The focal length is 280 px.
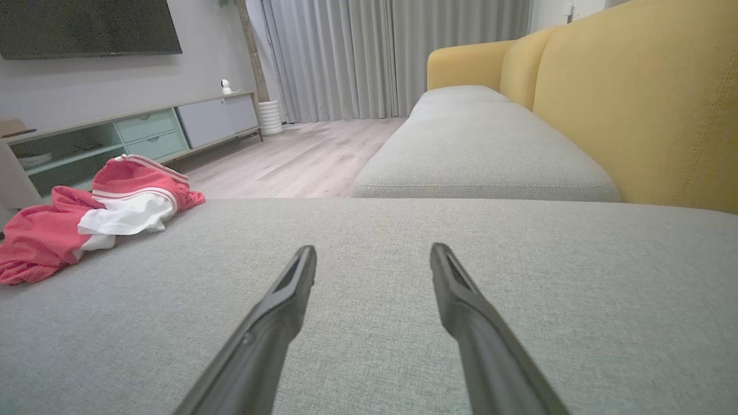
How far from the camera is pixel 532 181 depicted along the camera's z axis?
542 mm

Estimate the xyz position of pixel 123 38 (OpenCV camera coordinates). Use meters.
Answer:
(-1.744, -1.361, 1.915)

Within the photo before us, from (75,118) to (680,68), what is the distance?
2791 millimetres

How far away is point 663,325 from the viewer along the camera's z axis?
192mm

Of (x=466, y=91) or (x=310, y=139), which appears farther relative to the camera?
(x=310, y=139)

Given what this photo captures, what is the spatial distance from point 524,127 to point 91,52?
2594 mm

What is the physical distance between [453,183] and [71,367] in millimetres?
594

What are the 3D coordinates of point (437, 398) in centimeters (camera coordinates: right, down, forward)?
(4.1, 10.2, 17.0)

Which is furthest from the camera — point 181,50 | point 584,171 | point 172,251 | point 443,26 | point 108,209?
point 443,26

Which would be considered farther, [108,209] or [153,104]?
[153,104]

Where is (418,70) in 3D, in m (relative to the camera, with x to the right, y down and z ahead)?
(0.581, -1.881, 3.306)

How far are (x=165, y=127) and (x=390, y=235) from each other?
237.4 centimetres

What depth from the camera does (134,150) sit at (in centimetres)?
181.3

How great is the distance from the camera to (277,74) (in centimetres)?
377.7

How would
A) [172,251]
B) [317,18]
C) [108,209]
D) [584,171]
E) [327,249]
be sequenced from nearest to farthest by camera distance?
[327,249] < [172,251] < [108,209] < [584,171] < [317,18]

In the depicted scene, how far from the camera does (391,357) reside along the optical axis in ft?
0.641

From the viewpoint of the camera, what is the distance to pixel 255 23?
3.247 m

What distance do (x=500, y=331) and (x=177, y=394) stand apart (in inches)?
8.86

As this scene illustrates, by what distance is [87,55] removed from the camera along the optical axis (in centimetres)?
172.6

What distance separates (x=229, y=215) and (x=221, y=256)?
137 millimetres

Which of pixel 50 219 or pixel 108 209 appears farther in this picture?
pixel 108 209

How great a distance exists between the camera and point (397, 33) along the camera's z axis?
10.456 feet

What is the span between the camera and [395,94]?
11.488 ft
